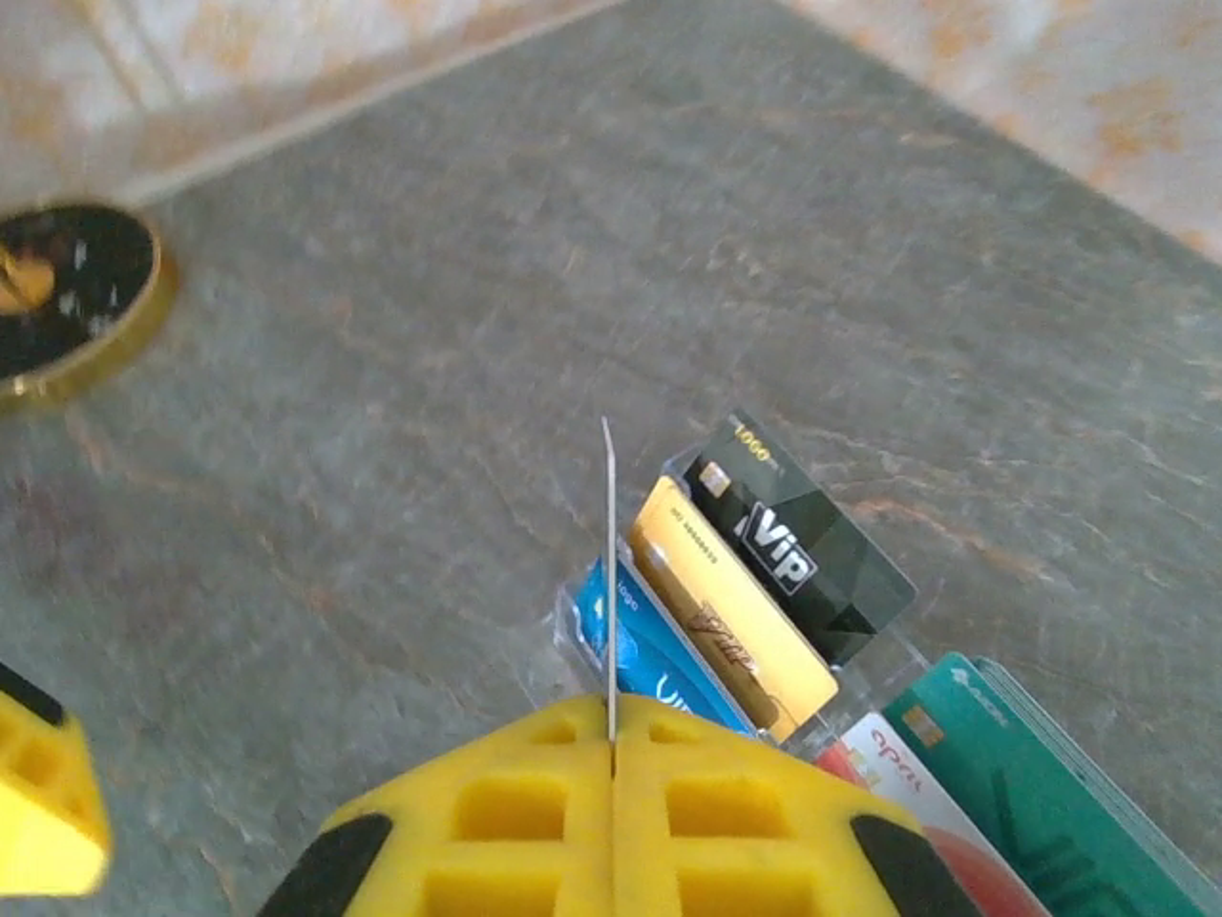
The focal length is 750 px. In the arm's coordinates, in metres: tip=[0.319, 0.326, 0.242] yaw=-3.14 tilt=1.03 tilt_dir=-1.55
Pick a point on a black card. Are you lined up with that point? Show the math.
Black card: pixel (802, 543)
Where the gripper would land if lowered straight down: (638, 867)
Offset right in the picture ~ 0.055 m
Offset up in the picture ~ 0.087 m
Picture right, in the arm's axes = (cos(yaw), sin(yaw)) = (cos(-3.14), sin(-3.14)) = (-1.000, -0.002)
Picture up, in the arm's axes = (-sin(yaw), cos(yaw)) = (0.002, -1.000)
Move = offset right * picture right + offset up * picture up = 0.055 * (-1.000, -0.002) + 0.087 * (0.002, -1.000) = (-0.055, -0.087) m
Goal = tip + move = (0.319, 0.326) + (-0.055, -0.087) = (0.264, 0.239) m
Distance to move = sqrt((-0.055)**2 + (-0.087)**2) = 0.103 m
Lined up (within 0.02 m)? 0.103 >= 0.02, so no
